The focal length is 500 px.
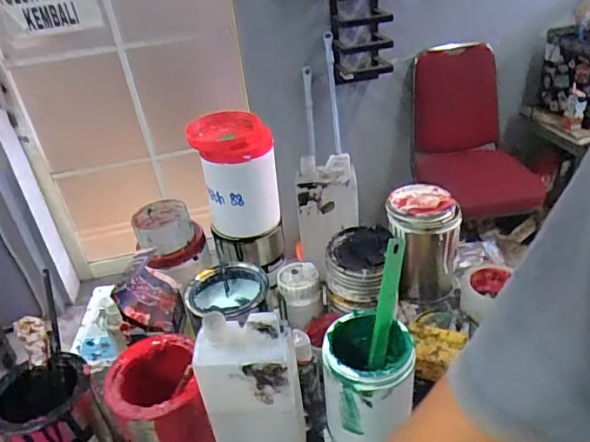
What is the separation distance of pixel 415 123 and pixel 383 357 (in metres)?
1.845

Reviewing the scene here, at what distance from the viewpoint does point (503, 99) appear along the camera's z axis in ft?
6.613

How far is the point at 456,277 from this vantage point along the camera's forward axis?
31.63 inches

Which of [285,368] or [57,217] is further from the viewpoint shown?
[57,217]

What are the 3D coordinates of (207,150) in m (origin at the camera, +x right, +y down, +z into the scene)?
(-0.113, -0.092, 0.647)

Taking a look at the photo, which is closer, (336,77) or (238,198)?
(238,198)

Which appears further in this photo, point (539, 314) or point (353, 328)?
point (353, 328)

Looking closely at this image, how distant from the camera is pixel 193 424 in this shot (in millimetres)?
525

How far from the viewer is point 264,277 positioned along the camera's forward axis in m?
0.664

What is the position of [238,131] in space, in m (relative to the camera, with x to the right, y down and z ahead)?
(-0.078, -0.124, 0.696)

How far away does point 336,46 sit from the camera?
188.7 cm

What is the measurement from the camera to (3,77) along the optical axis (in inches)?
70.83

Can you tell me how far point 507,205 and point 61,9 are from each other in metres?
1.866

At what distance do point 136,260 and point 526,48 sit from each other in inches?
75.67

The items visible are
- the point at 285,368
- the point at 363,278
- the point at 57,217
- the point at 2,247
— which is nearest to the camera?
the point at 285,368

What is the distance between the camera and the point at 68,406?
0.526m

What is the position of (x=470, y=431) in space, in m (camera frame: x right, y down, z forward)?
(0.114, 0.137, 0.325)

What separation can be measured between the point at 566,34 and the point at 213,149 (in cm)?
193.8

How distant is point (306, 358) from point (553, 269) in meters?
0.397

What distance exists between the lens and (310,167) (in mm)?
761

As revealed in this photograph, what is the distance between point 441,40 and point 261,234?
5.204 feet

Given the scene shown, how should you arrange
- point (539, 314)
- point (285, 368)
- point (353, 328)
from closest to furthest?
point (539, 314)
point (285, 368)
point (353, 328)

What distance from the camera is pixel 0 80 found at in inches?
70.14
